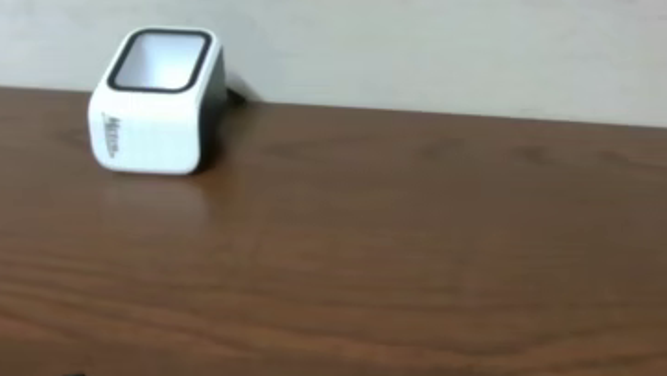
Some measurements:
Prompt: Next, the distance between the spot at pixel [647, 319] and the spot at pixel [549, 13]. Answer in cm.
Response: It comes to 30.0 cm.

Prompt: What's the distance to the spot at pixel [98, 264] from the camera position (cm)?
Response: Roughly 39.1 cm.

Prompt: Does the camera see the spot at pixel [581, 295] at a greater distance than the spot at pixel [549, 13]? (Y/N)
Response: N.

Prompt: From the camera, how far is the spot at pixel [647, 319] (cm)?
Response: Around 33.5 cm.

Prompt: I'm trying to figure out if the spot at pixel [78, 118] or the spot at pixel [636, 262] is closer to the camera. Which?
Response: Should be the spot at pixel [636, 262].

Prompt: How much distance lies between the spot at pixel [581, 295] and the spot at pixel [78, 118], point to point (cm)?
Response: Looks like 47.1 cm.

Prompt: The spot at pixel [636, 262] from the spot at pixel [98, 264], distance (cm)?
Response: About 35.1 cm.

